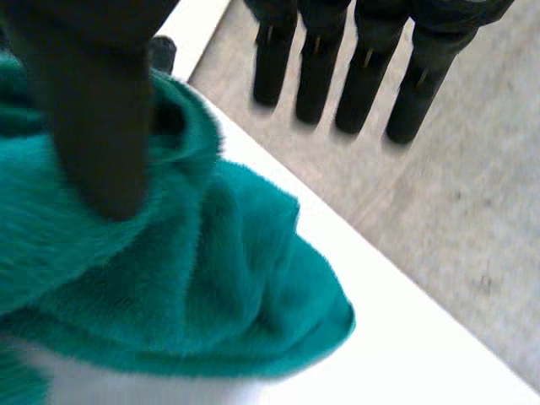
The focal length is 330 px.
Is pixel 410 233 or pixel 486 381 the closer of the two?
pixel 486 381

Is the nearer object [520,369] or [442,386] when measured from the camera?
[442,386]

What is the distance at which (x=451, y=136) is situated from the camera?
52.4 centimetres

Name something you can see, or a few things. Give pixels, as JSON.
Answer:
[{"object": "towel", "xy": [195, 278]}]

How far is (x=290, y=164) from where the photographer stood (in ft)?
2.26

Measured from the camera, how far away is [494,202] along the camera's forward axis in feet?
1.60

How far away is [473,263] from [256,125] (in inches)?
19.43

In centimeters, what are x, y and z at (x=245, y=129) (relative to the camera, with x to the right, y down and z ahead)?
(-5.0, -16.1, 76.2)

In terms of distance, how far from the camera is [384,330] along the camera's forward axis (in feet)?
1.07

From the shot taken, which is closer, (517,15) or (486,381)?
(486,381)

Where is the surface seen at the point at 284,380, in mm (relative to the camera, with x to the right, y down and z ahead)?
(11, 111, 202)

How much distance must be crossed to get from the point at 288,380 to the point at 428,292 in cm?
41.1

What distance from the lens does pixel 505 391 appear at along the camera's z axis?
0.39 metres

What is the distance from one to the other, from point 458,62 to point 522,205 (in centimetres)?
24.1

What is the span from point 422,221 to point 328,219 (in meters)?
0.15

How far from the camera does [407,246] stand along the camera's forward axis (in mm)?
553

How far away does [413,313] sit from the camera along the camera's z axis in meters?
0.42

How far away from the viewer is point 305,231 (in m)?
0.43
